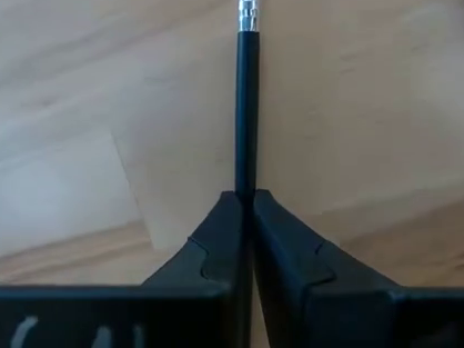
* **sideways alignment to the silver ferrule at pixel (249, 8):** 3 mm left
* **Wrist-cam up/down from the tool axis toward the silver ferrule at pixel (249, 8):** up
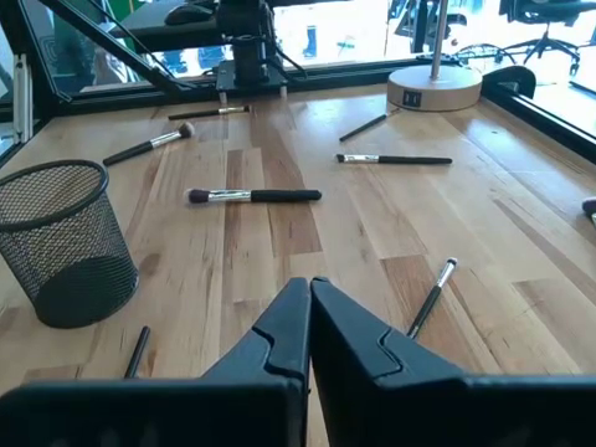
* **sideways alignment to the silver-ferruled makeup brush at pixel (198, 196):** 96 mm left
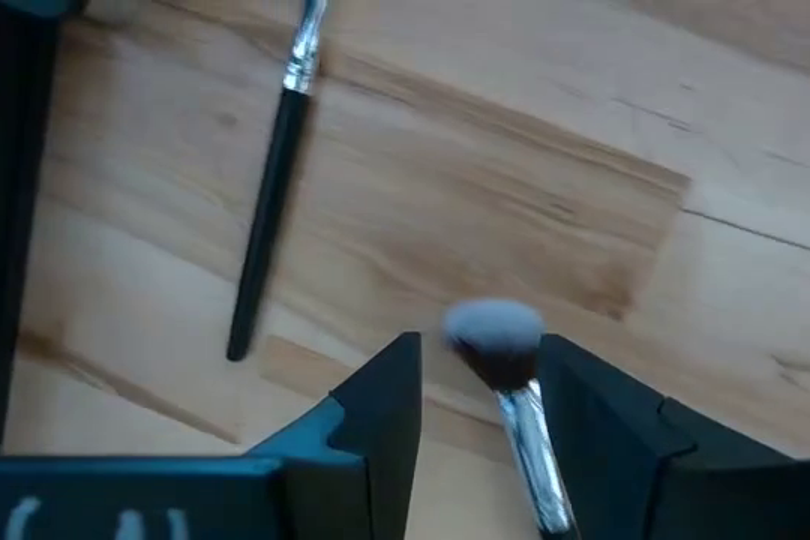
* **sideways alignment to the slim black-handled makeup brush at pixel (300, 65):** 47 mm left
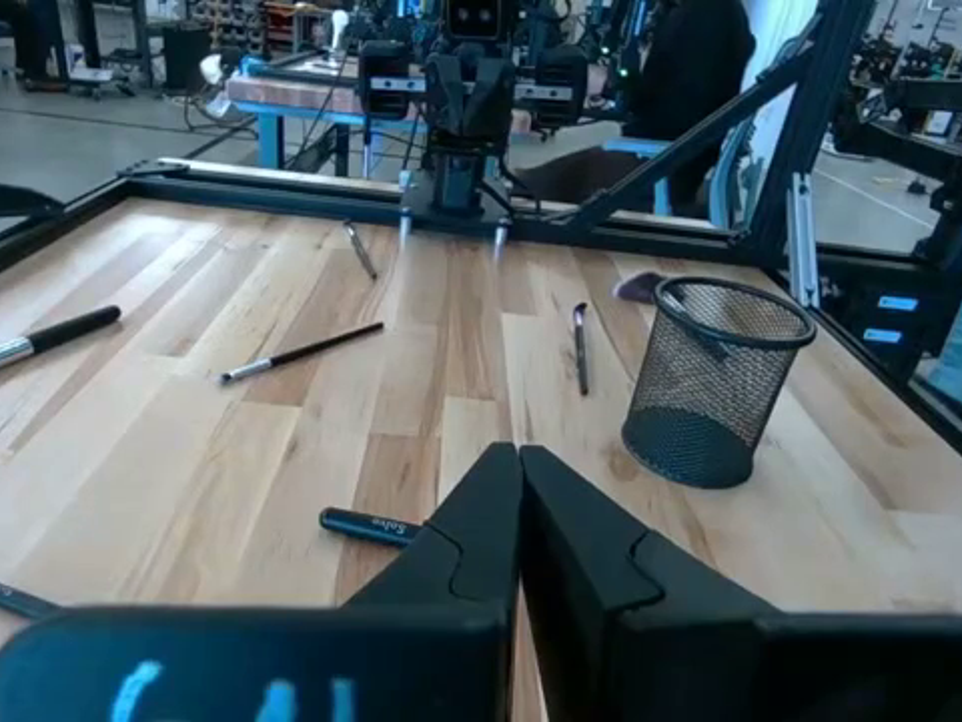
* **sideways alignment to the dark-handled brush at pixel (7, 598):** 195 mm left
